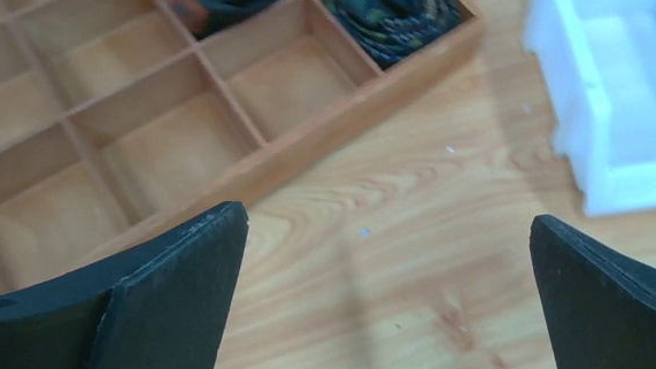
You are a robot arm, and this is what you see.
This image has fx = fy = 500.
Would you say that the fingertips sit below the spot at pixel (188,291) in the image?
No
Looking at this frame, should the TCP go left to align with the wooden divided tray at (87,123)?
Yes
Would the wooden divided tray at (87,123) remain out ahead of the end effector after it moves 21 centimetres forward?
No
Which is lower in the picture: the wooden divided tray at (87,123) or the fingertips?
The fingertips
